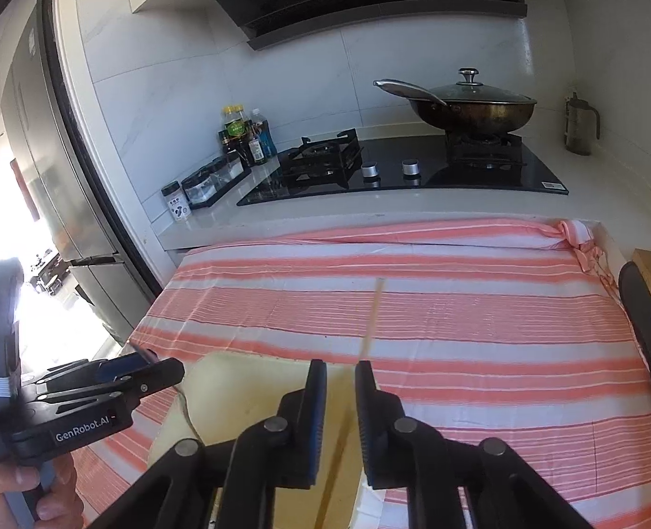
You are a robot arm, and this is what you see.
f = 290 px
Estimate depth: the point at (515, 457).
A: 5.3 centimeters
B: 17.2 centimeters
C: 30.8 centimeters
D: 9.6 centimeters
A
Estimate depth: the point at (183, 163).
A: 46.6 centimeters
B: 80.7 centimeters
B
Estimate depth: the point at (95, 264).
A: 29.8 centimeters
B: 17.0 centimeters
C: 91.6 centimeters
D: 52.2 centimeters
C
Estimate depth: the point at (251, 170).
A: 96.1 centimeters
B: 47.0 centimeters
A
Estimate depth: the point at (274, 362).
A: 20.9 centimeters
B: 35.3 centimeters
A
